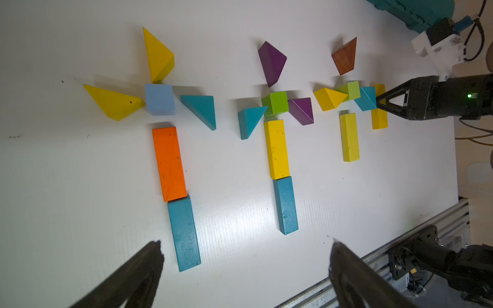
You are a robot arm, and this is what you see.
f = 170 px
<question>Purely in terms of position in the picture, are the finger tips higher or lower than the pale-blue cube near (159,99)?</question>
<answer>lower</answer>
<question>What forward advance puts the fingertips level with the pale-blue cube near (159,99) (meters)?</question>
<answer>roughly 0.147 m</answer>
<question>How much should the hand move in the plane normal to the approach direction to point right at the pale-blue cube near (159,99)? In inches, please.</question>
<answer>4.0 in left, 1.9 in up</answer>
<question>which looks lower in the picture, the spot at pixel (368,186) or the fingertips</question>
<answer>the fingertips</answer>
